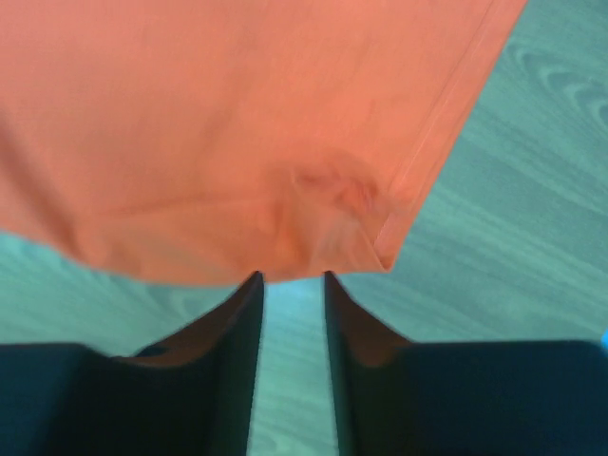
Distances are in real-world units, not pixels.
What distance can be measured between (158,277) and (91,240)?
3.9 cm

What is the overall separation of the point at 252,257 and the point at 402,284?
0.319 feet

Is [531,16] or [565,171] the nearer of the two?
[531,16]

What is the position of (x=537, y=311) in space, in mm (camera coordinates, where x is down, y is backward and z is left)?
(57, -264, -164)

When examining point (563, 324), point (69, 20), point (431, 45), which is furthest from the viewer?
point (563, 324)

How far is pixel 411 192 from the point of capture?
22.4 centimetres

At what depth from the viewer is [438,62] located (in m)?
0.21

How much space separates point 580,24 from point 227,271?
10.05 inches

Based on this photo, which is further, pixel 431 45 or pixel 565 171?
pixel 565 171

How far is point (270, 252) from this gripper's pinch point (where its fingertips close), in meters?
0.07

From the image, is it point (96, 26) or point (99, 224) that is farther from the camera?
point (99, 224)

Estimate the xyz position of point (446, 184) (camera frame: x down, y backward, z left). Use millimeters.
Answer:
(-28, -230, -86)

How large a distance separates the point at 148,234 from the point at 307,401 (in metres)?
0.15

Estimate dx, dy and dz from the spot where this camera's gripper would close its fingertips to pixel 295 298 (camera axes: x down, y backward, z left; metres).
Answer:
(0.022, -0.080, 0.001)

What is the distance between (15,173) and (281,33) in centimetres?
15.0

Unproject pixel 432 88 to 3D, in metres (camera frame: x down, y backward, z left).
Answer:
(-0.081, -0.212, -0.072)

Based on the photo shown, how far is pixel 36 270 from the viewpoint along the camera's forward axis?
198 mm

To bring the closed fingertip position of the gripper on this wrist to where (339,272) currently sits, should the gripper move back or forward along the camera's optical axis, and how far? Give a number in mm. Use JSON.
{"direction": "forward", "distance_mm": 78}

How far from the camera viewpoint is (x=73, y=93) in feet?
0.59

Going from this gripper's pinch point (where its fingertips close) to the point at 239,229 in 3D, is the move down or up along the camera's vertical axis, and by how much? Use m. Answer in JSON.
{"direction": "up", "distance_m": 0.020}

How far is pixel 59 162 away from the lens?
187mm

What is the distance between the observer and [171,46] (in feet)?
0.60

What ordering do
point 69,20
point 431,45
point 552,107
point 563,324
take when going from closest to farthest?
1. point 69,20
2. point 431,45
3. point 552,107
4. point 563,324

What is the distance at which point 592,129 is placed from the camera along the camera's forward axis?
0.24 meters

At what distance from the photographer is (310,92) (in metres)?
0.20

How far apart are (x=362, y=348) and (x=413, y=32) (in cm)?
18.9

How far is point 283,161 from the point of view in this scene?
0.678 ft
